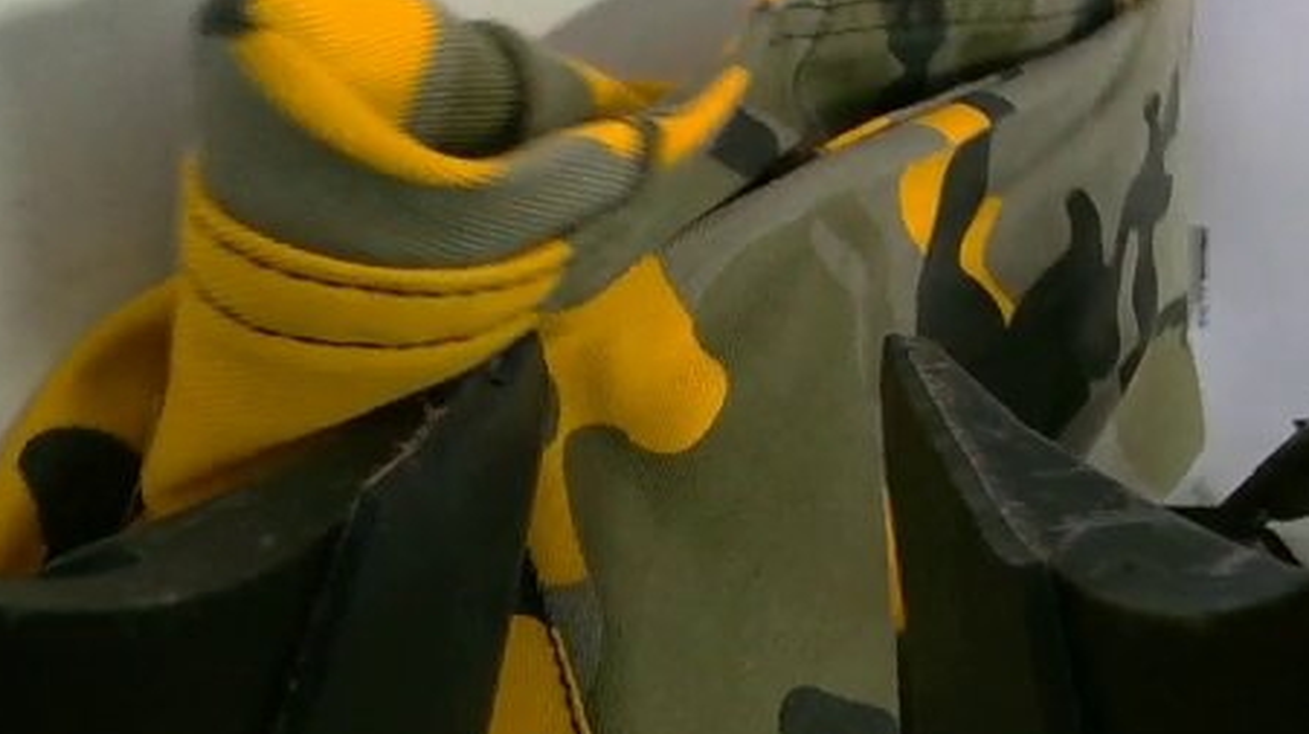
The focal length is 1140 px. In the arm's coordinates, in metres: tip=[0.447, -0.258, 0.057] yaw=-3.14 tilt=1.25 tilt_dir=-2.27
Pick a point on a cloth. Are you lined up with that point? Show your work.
Cloth: at (927, 146)
Where the gripper would land if it went straight down: (494, 337)
Error right in the image ≈ 0.076 m
Error up in the image ≈ 0.028 m
Image right, in the arm's axes = (cos(yaw), sin(yaw)) = (cos(-3.14), sin(-3.14)) = (-1.000, -0.002)
Image up, in the arm's axes = (-sin(yaw), cos(yaw)) = (0.002, -1.000)
Move = error right × image right + error up × image up = 0.076 × (-1.000, -0.002) + 0.028 × (0.002, -1.000) = (-0.076, -0.028) m
Target = tip + move = (0.447, -0.258) + (-0.076, -0.028) = (0.371, -0.286) m
Length of the move = √((-0.076)² + (-0.028)²) = 0.081 m
Lined up (within 0.02 m)? 0.081 ≥ 0.02, so no
